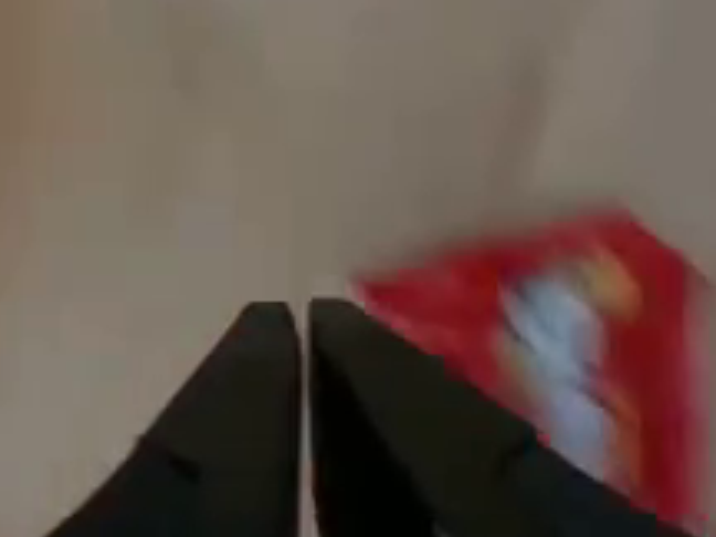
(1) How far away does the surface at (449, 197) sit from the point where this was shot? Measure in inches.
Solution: 8.3in
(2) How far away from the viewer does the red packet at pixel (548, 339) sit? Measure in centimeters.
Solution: 21.2cm
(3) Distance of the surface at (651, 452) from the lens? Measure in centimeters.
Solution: 22.1cm
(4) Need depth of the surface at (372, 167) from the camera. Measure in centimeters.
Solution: 20.5cm
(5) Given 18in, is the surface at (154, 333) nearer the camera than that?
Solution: Yes
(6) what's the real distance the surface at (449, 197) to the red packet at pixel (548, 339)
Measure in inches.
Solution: 1.3in
